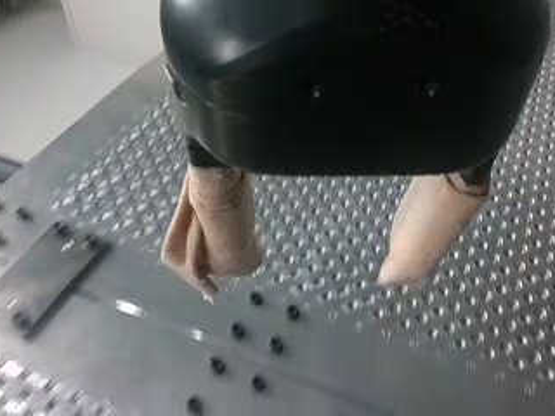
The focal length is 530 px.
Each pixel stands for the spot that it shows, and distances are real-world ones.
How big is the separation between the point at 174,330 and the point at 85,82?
166.3cm

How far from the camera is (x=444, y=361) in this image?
0.36 m

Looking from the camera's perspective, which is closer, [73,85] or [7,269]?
[7,269]

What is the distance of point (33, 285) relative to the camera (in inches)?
15.83

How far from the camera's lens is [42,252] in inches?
16.71

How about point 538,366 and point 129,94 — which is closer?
point 538,366

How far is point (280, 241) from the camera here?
1.434 feet

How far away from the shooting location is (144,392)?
347 mm

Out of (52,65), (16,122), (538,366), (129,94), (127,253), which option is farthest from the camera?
(52,65)

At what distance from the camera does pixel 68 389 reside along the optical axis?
0.35 meters

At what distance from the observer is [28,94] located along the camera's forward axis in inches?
70.83

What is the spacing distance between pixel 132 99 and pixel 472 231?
1.227 feet

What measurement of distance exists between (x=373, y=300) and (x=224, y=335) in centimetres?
11.5

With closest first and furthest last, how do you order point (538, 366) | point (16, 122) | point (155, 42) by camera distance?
point (538, 366) < point (16, 122) < point (155, 42)

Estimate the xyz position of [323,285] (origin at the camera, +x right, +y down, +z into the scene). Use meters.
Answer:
(0.036, 0.060, 0.408)

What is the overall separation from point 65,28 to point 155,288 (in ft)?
6.54

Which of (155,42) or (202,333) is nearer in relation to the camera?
(202,333)

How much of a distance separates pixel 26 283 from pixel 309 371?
222 mm

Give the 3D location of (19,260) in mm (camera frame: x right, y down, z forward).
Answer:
(-200, 41, 418)

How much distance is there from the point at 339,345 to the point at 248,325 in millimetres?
67

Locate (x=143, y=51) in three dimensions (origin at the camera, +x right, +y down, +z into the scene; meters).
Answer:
(-0.461, -0.539, 1.853)

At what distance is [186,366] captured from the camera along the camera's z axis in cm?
36.0

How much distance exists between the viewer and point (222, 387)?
34.9 cm
